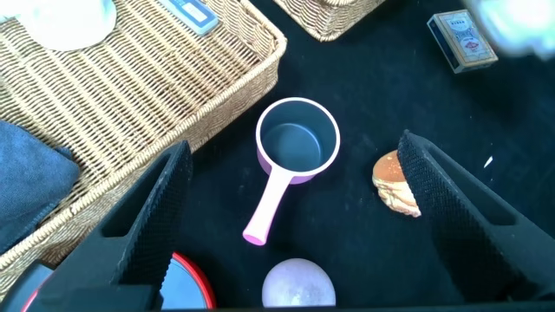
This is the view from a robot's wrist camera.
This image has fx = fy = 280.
* **sensor-to-point 475,189 distance:** 83 mm
* **sensor-to-point 349,204 distance:** 318 mm
* **sensor-to-point 88,138 distance:** 305 mm
* **sensor-to-point 323,204 distance:** 315 mm
* **sensor-to-point 316,261 distance:** 294 mm
* **sensor-to-point 360,176 distance:** 331 mm
* **point 383,225 depth estimate:** 314 mm
